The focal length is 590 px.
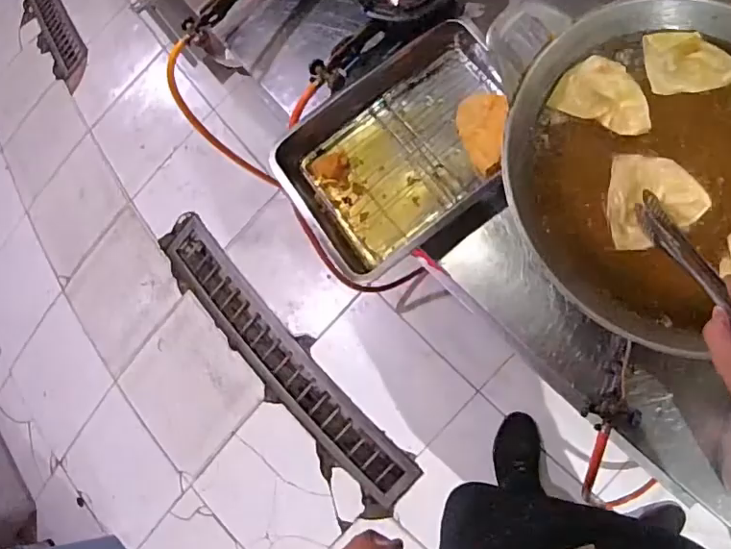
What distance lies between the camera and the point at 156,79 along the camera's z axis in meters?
2.090

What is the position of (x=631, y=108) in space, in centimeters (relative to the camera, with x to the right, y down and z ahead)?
(31.6, -20.5, 64.7)

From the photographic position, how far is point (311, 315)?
166.0 centimetres

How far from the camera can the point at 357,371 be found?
1603 mm

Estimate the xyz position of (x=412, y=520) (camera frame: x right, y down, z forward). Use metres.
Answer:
(0.089, 0.633, 1.446)

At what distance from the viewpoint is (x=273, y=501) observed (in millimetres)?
1580

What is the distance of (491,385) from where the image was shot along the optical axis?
1.455 m

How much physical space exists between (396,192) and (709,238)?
485 mm

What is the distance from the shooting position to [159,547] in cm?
165.9

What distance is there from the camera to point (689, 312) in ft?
1.913

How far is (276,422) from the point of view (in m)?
1.653

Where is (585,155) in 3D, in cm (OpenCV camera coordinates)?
(25.5, -14.1, 65.0)

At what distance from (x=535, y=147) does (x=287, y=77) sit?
550 mm

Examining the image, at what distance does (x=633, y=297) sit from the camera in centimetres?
60.5
